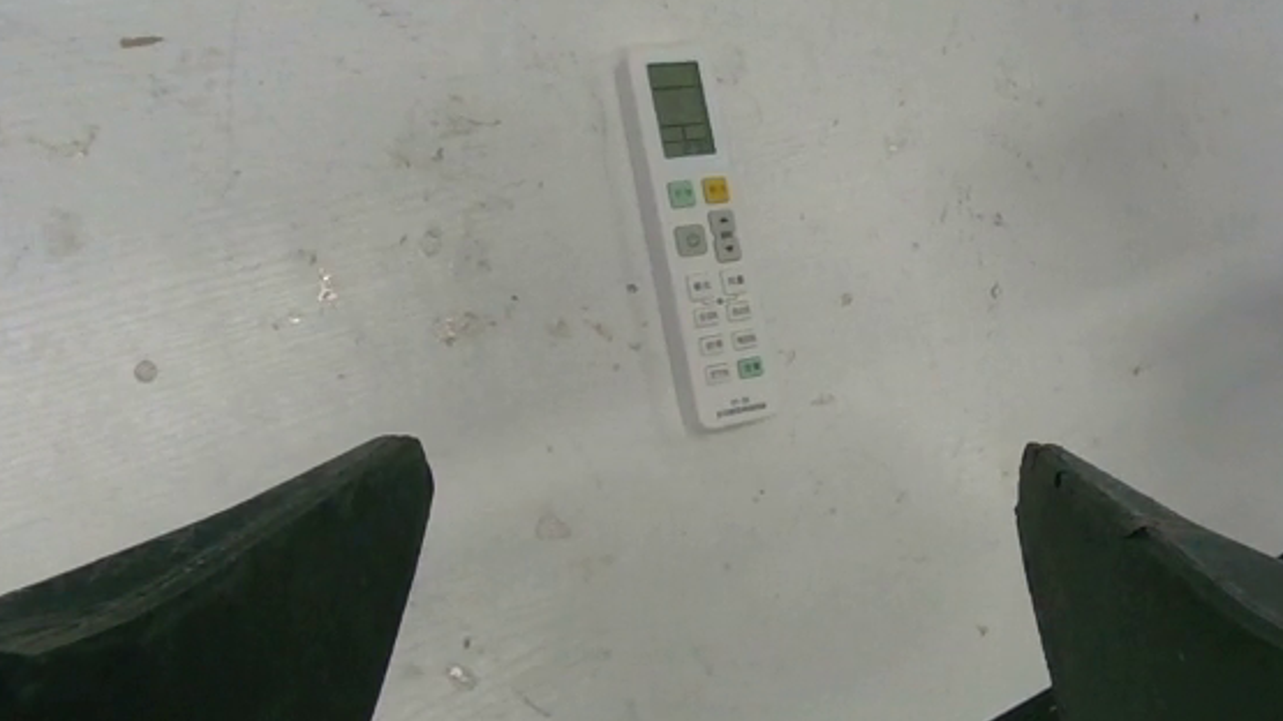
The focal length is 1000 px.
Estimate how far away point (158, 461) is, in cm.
31.9
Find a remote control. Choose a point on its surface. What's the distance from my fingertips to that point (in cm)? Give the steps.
Where the fingertips would meet: at (720, 459), depth: about 14.9 cm
Remote control: at (690, 192), depth: about 38.3 cm
Ahead = object depth - fingertip depth = 38.3 - 14.9 = 23.4 cm
Right of the fingertips: about -2.0 cm
Down from the fingertips: about -7.5 cm
Distance = sqrt(ahead^2 + right^2 + down^2) = sqrt(23.4^2 + (-2.0)^2 + (-7.5)^2) = 24.7 cm
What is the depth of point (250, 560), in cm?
9.8
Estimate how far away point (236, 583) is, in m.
0.096
